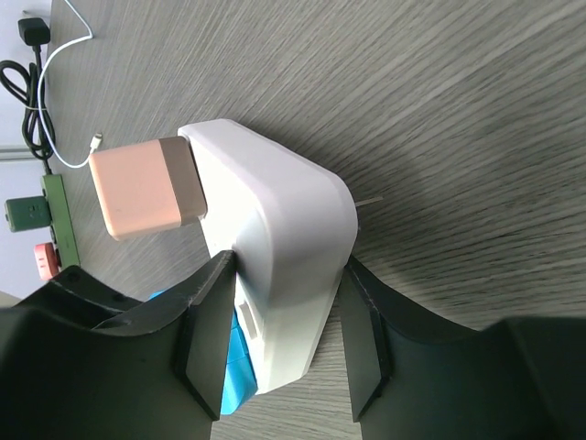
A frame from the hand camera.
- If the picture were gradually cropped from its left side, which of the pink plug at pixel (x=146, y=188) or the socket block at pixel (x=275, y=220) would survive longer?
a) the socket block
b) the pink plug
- a)
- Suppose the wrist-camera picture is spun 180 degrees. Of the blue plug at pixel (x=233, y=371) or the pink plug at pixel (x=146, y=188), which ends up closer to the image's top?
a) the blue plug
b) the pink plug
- a)
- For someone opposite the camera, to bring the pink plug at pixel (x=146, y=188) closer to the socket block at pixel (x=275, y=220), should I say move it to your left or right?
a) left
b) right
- a)
